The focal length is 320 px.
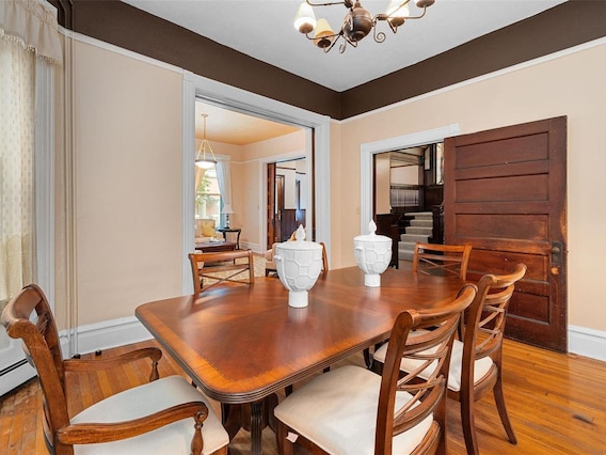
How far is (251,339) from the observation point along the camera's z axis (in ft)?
3.50

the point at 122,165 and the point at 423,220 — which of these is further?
the point at 423,220

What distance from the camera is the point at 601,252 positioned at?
2543mm

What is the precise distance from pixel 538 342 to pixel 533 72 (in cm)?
226

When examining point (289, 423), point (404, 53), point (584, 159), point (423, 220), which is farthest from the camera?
point (423, 220)

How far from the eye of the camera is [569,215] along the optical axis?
2.68 m

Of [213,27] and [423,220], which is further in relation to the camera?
[423,220]

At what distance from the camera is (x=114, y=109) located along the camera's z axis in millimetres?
2545

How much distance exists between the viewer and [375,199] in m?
4.31

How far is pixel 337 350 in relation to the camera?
3.23 ft

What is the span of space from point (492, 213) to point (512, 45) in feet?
4.93

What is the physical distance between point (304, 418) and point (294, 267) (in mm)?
519

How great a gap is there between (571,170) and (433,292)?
1.91m

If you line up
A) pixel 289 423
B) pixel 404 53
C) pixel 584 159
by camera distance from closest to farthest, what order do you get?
1. pixel 289 423
2. pixel 584 159
3. pixel 404 53

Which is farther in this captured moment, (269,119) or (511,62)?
(269,119)

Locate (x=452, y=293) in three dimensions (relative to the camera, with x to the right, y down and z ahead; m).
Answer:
(0.76, 0.33, 1.68)

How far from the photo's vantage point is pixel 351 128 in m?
4.31

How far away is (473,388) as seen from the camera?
133 centimetres

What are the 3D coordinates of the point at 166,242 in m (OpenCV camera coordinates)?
(-1.23, 0.14, 2.87)

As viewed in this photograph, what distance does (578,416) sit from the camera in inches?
70.7

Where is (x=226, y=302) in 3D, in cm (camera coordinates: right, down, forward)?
(-35, 35, 148)

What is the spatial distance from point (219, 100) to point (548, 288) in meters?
3.39

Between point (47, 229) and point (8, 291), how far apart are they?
473 mm
